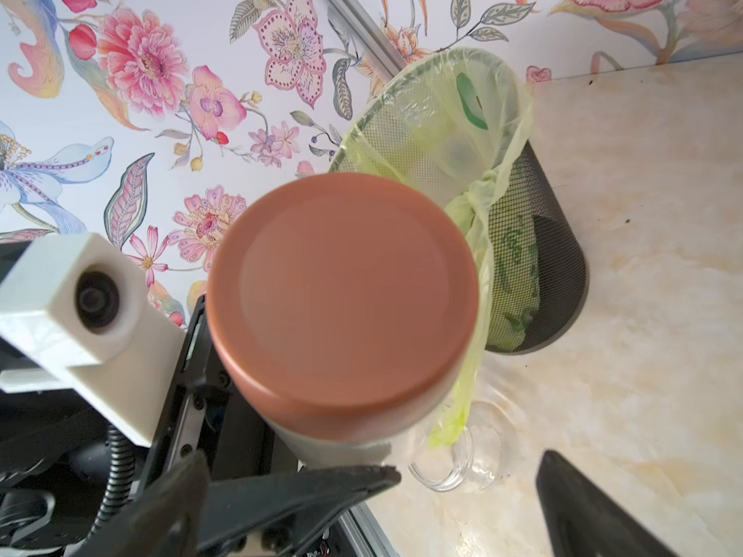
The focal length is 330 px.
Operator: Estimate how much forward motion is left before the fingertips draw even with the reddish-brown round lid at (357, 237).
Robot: 0.033 meters.
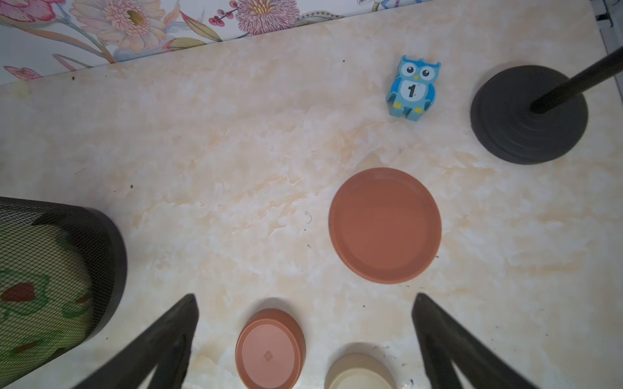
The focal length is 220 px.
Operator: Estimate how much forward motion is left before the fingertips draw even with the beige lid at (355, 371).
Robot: 0.067 meters.
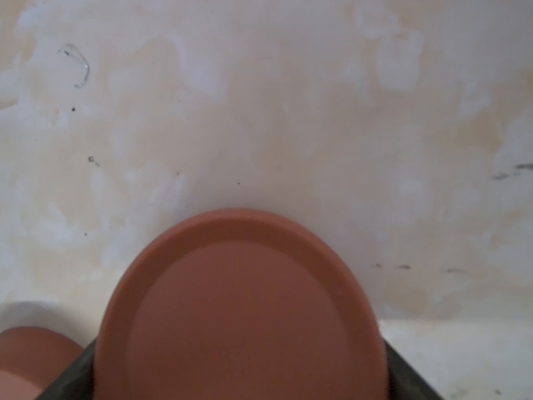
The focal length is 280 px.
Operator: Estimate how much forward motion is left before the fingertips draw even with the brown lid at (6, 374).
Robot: 0.008 meters.
